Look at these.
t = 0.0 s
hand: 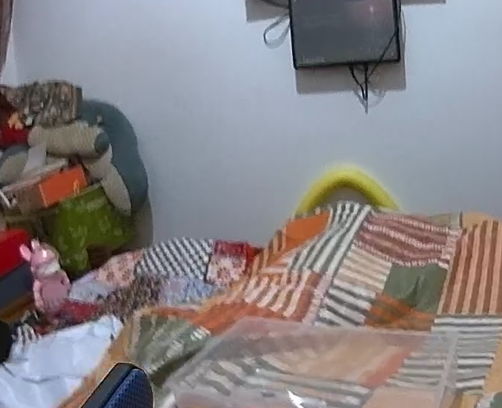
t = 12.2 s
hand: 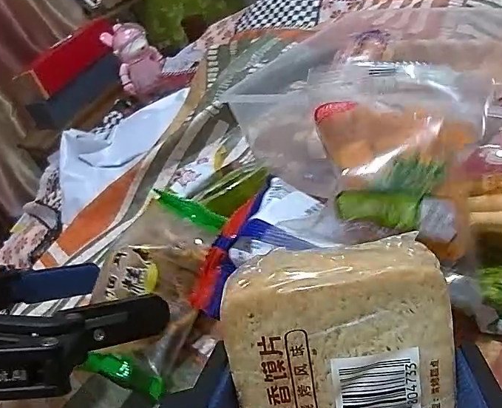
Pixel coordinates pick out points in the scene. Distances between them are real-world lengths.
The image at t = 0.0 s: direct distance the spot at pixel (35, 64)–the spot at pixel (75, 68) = 1 foot
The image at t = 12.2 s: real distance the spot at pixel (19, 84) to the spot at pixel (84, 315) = 4 feet
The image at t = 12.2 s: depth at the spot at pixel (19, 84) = 4 feet
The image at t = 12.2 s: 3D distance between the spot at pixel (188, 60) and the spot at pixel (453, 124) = 3 feet
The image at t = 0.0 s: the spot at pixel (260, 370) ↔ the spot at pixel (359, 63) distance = 4 feet
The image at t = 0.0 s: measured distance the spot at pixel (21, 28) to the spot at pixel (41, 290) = 5 feet
